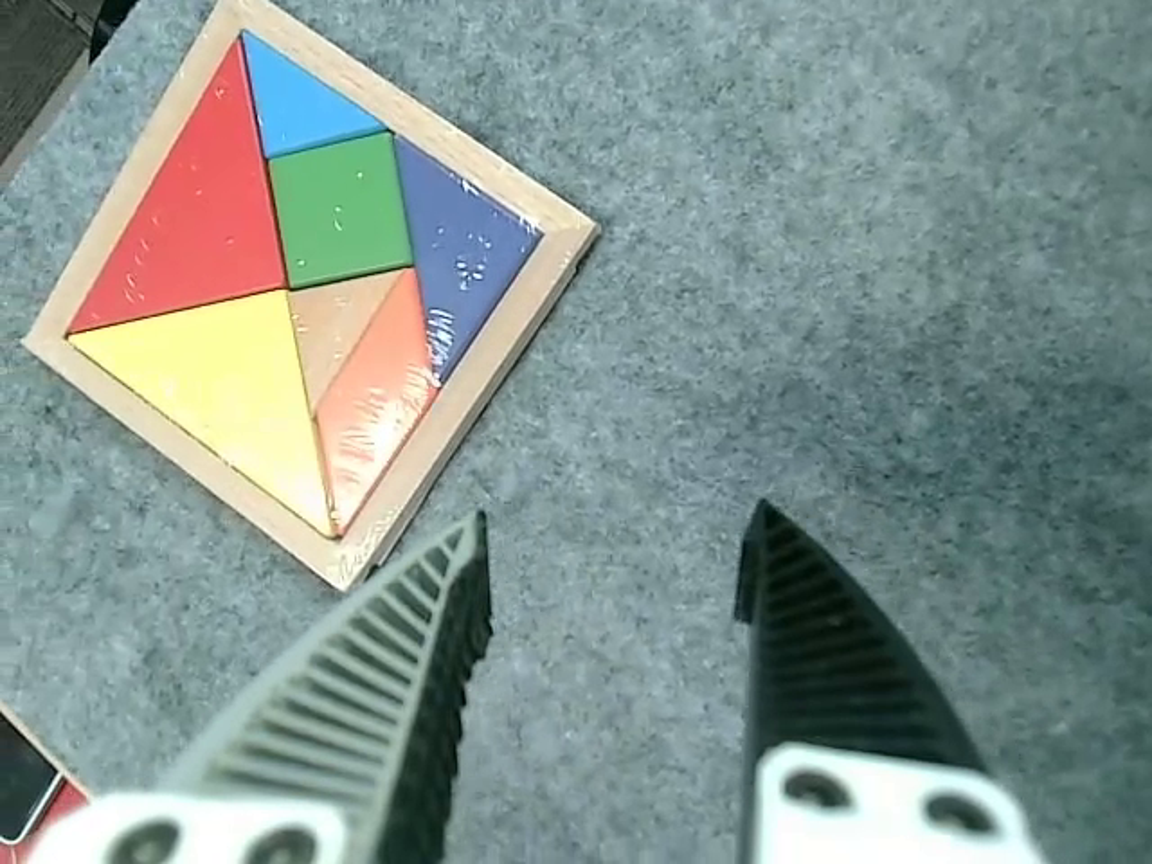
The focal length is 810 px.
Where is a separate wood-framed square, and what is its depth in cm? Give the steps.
Pixel: (342, 562)
Endpoints: (178, 465), (420, 103)
Apparent size = √((420 − 178)² + (465 − 103)²) = 435 px
Real size ≈ 11.7 cm
Depth = focal length × real size ÷ apparent size = 810 × 11.7 ÷ 435 = 21.8 cm
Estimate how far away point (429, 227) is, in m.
0.209
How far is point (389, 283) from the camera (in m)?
0.211
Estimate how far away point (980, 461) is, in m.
0.200
